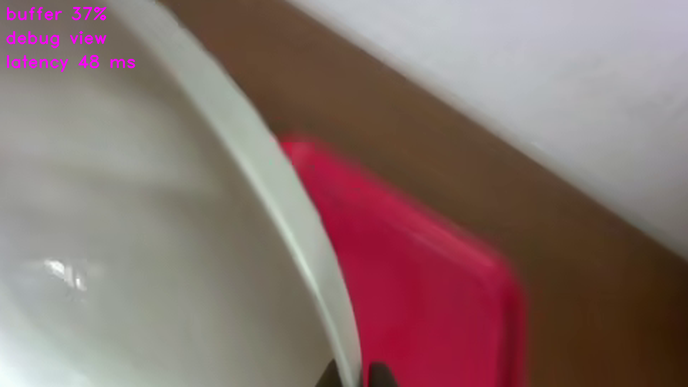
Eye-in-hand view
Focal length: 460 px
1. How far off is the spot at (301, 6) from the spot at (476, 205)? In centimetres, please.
About 31.3 cm
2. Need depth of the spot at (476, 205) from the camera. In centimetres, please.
About 53.4 cm
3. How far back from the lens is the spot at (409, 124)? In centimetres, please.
About 55.0 cm
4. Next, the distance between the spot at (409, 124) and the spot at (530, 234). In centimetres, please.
About 20.0 cm
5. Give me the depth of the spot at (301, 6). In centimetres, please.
About 55.7 cm
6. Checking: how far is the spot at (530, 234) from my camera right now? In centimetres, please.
About 55.8 cm
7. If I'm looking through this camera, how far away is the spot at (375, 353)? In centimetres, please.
About 37.0 cm
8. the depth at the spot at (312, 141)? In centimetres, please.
About 45.9 cm
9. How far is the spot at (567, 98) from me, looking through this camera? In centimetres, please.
About 57.0 cm
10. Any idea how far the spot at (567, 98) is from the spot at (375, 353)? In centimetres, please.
About 40.6 cm
